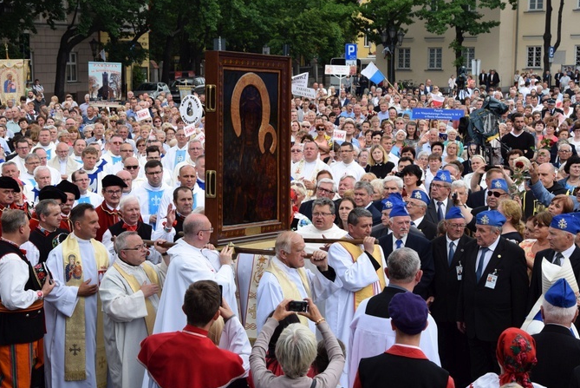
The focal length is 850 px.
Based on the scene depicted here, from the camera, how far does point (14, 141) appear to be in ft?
49.9

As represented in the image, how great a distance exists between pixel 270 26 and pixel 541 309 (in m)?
47.0

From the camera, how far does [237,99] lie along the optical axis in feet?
20.5

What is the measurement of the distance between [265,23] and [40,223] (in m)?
43.7

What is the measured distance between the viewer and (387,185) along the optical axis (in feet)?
32.1

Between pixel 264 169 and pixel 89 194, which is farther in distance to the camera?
pixel 89 194

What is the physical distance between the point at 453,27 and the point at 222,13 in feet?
49.9

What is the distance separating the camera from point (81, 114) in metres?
23.4

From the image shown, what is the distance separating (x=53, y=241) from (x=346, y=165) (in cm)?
593

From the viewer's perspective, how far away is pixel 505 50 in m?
56.0

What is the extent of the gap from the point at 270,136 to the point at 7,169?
478 centimetres

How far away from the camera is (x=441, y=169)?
1103cm

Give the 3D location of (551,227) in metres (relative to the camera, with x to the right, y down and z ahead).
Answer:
(2.20, 0.28, 7.20)

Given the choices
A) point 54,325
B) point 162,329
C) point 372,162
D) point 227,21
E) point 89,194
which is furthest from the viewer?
point 227,21

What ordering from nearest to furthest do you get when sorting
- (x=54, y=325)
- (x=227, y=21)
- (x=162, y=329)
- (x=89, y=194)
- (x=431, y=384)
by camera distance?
(x=431, y=384)
(x=162, y=329)
(x=54, y=325)
(x=89, y=194)
(x=227, y=21)

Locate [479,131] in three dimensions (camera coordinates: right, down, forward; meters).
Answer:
(3.15, -1.04, 14.17)

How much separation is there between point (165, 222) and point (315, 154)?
167 inches

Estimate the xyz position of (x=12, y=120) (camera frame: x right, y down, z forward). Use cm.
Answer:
(-659, -175, 2027)

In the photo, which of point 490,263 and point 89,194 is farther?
point 89,194

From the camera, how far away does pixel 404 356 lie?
4.67 meters

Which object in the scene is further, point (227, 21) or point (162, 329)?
point (227, 21)

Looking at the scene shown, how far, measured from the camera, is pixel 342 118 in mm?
18548

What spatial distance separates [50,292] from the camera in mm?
6963
